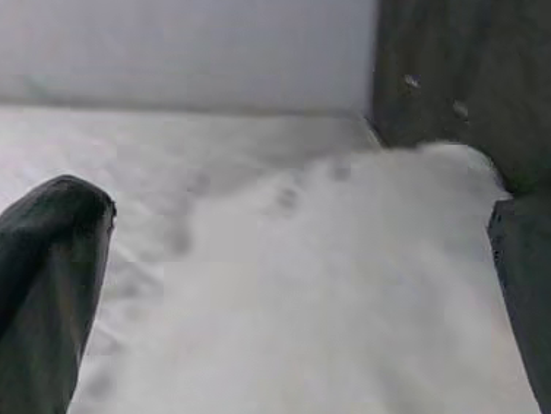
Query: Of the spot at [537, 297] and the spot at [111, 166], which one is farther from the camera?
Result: spot at [111, 166]
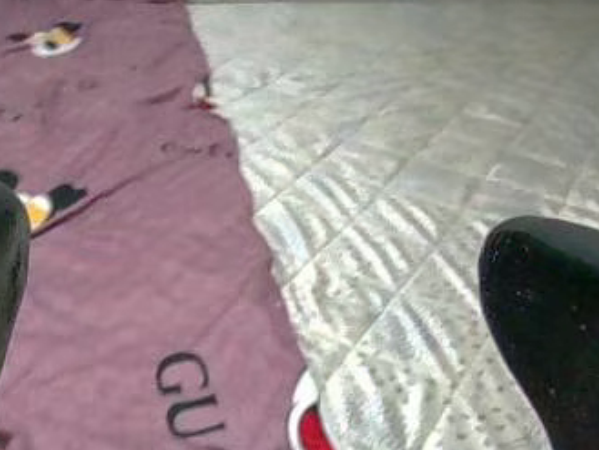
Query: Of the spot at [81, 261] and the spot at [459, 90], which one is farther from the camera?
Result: spot at [459, 90]
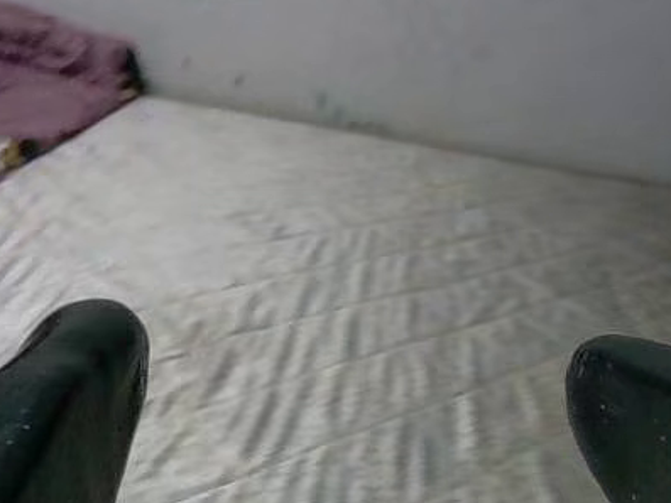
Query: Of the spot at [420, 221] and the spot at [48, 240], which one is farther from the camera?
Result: spot at [420, 221]
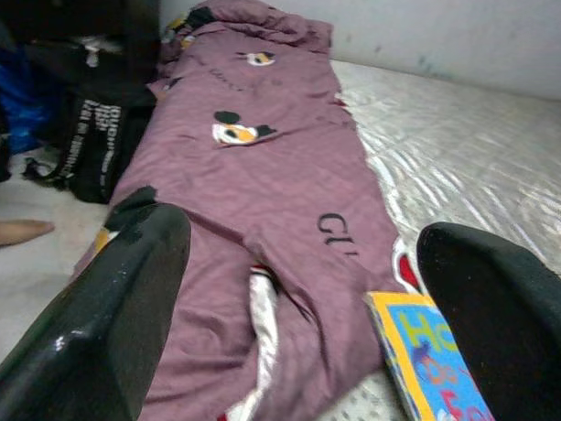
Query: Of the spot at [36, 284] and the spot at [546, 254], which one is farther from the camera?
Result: spot at [36, 284]
